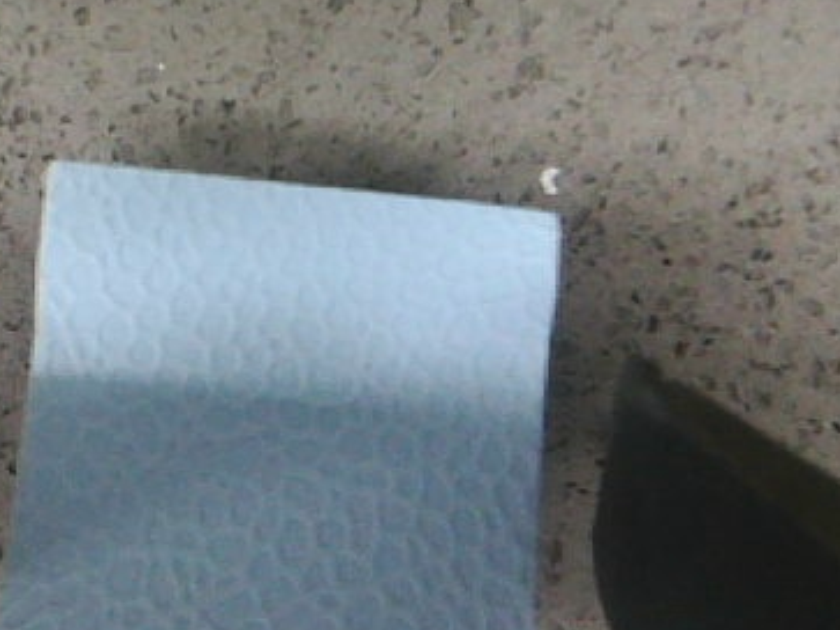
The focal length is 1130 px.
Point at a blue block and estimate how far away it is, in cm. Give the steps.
Pixel: (274, 547)
Endpoints: (24, 437), (537, 490)
Span in pixels = sqrt((537 - 24)^2 + (490 - 437)^2) = 516 px
Real span: about 5.7 cm
Depth = focal length * real span / span in pixels = 1130 * 5.7 / 516 = 12.5 cm
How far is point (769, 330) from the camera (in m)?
0.19
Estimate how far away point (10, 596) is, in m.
0.12
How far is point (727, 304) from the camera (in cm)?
19.1
